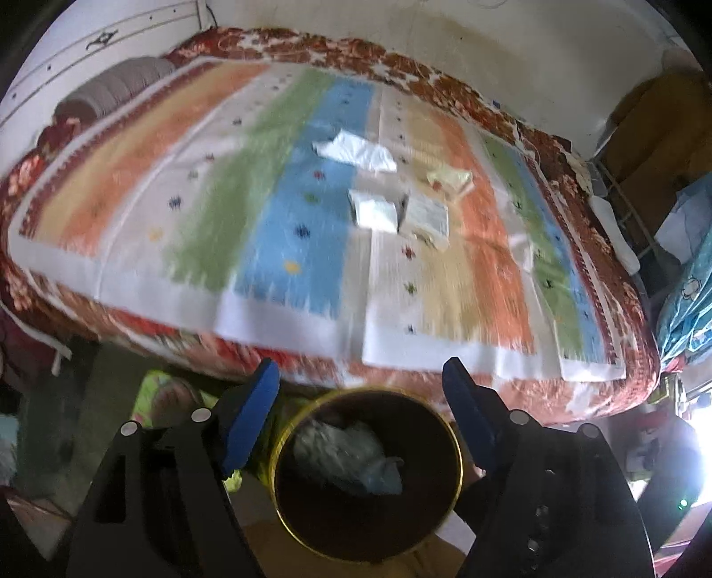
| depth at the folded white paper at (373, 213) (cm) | 35.9 |
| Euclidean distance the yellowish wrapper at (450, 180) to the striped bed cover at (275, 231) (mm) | 308 |
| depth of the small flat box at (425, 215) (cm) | 38.5 |
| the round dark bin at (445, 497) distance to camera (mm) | 285 |
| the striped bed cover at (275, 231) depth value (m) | 0.319 |
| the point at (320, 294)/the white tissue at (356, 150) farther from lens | white tissue at (356, 150) |
